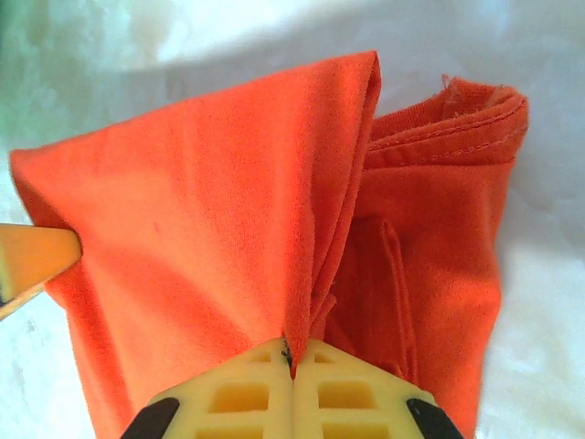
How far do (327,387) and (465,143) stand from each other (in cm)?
9.0

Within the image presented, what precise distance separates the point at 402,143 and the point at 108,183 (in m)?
0.12

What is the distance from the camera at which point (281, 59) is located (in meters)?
0.16

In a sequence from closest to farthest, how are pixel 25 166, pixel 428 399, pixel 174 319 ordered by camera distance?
pixel 428 399 < pixel 174 319 < pixel 25 166

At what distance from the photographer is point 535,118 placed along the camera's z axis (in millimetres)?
116

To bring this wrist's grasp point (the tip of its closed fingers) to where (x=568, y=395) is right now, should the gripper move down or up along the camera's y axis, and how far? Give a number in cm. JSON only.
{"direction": "down", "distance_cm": 2.1}

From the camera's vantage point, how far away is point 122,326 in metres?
0.17

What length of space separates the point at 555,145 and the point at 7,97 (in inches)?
15.14

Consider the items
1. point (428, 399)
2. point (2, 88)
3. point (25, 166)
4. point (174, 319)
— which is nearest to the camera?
point (428, 399)

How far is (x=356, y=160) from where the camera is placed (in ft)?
0.34

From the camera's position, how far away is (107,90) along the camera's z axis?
232 mm

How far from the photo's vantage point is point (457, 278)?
4.79 inches

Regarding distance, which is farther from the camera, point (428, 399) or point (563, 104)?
point (563, 104)

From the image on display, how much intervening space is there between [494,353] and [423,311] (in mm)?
29

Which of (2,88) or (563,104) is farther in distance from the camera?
(2,88)

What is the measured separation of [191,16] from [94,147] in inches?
3.51

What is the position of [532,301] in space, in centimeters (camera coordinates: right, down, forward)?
(8.0, 2.6, 11.9)

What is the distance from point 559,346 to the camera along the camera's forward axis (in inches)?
4.57

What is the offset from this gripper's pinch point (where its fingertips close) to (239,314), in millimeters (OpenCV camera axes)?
(-20, -2, 38)

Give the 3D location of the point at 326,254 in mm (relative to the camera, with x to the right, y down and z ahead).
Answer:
(10, 9, 103)

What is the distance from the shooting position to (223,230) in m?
0.13

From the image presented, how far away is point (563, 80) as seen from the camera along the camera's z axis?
112 mm

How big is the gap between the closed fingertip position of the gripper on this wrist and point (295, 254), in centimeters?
2.7

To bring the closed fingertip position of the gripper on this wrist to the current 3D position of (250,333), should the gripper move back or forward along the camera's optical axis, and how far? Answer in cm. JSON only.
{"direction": "forward", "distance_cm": 3.7}

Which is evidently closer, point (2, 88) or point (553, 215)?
point (553, 215)

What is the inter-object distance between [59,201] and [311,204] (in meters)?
0.14

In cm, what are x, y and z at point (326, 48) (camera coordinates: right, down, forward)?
(1.5, -7.5, 15.3)
